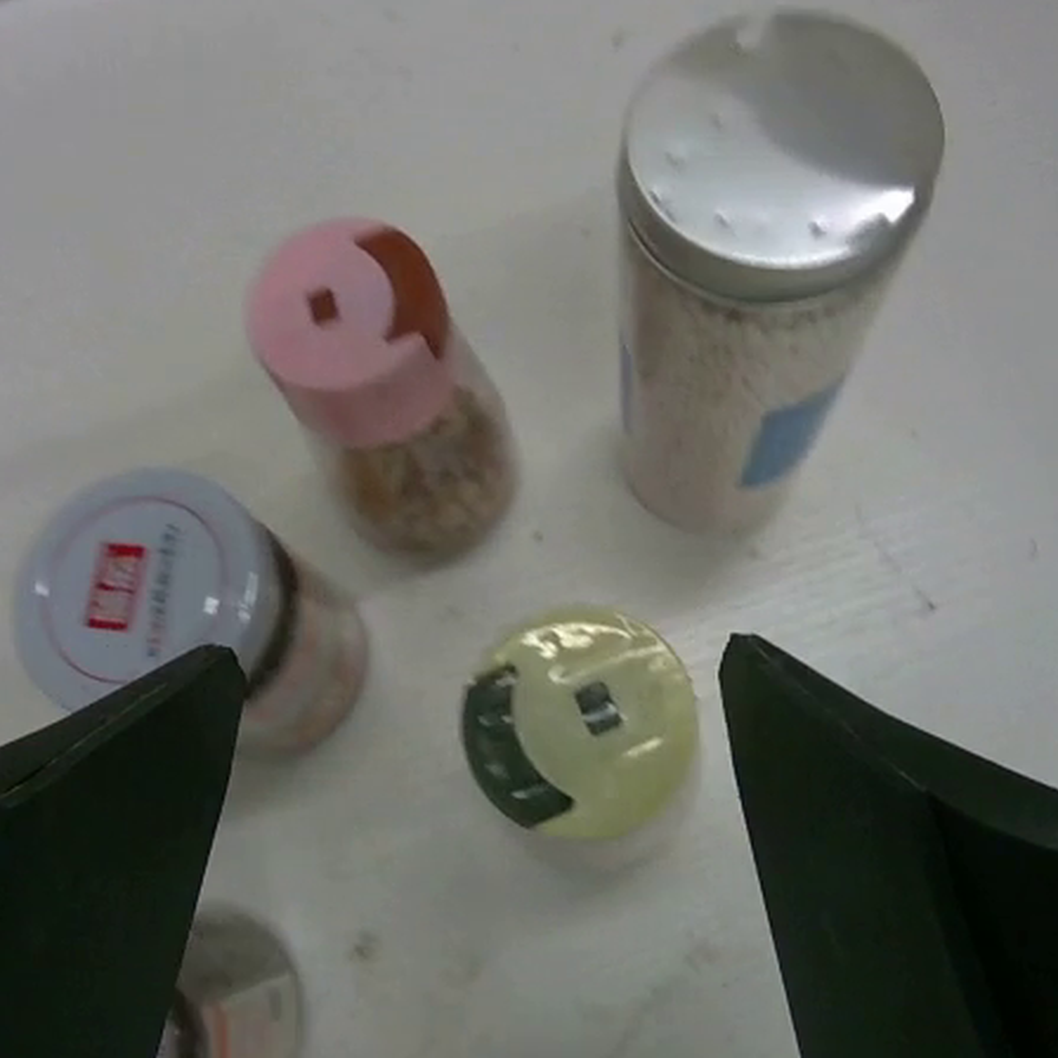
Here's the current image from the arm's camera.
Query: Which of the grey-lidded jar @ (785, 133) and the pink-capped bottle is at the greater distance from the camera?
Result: the pink-capped bottle
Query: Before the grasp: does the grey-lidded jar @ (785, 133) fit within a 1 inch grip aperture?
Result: nope
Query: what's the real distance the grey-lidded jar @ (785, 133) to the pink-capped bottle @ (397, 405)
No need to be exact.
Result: 4 inches
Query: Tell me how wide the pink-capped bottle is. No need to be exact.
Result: 2 inches
